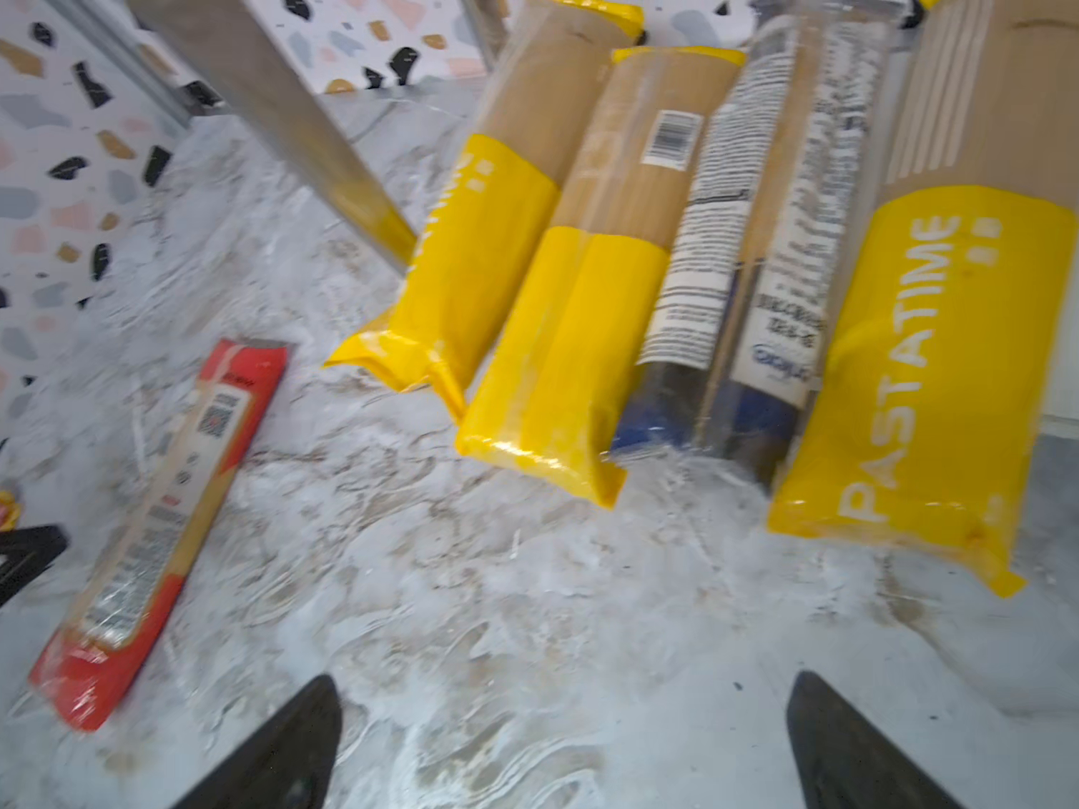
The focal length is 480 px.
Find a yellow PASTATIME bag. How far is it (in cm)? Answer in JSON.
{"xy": [912, 462], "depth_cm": 17.0}
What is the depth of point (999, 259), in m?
0.187
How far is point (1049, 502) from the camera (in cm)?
23.8
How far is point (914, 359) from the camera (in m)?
0.183
